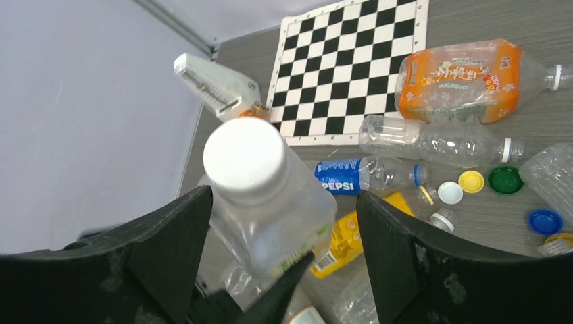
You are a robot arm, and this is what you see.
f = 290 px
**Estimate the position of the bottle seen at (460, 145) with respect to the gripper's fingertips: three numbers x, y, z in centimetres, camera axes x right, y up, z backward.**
(22.8, 3.9, -22.8)

